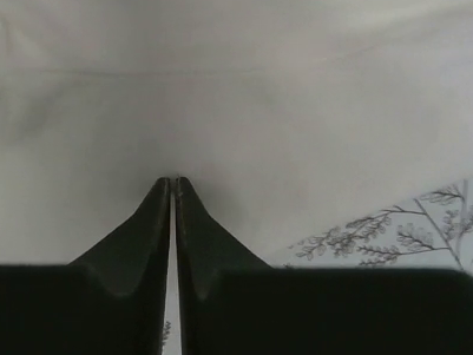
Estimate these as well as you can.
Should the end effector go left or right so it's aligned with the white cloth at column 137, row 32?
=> left
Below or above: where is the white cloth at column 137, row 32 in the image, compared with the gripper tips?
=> above
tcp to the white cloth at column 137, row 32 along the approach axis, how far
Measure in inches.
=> 1.2in
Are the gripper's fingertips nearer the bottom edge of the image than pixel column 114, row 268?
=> no
